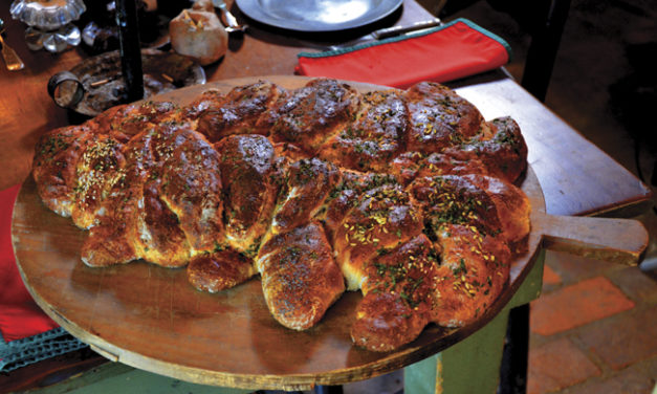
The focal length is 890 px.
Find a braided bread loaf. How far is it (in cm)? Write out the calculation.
Pixel: (305, 200)
Endpoints: (33, 171), (527, 221)
Apparent span = √((527 − 33)² + (221 − 171)²) = 497 px
Real span ≈ 47.1 cm
Distance from the camera = focal length × real span / apparent span = 890 × 47.1 / 497 = 84.3 cm
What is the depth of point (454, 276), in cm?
78.9
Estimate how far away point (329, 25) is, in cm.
135.5
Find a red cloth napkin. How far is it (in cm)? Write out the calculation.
Pixel: (413, 58)
Endpoints: (296, 70), (509, 47)
Apparent span = √((509 − 296)² + (70 − 47)²) = 214 px
Real span ≈ 30.0 cm
Distance from the camera = focal length × real span / apparent span = 890 × 30.0 / 214 = 124.8 cm
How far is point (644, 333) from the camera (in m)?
1.578
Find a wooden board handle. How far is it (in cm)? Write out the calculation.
Pixel: (594, 237)
Endpoints: (532, 222), (647, 245)
Apparent span = √((647 − 532)² + (245 − 222)²) = 117 px
Real span ≈ 11.0 cm
Distance from the camera = focal length × real span / apparent span = 890 × 11.0 / 117 = 83.7 cm
